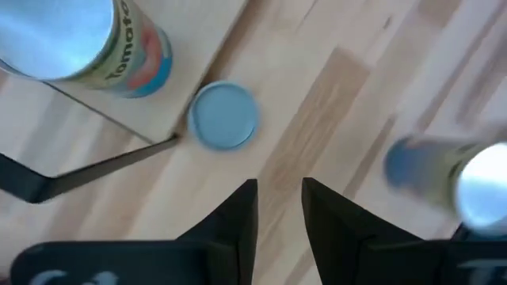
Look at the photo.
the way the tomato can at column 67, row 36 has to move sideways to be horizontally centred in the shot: right.
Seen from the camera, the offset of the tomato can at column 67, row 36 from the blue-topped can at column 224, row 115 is 6.0 centimeters left, 2.4 centimeters up and 12.3 centimeters back.
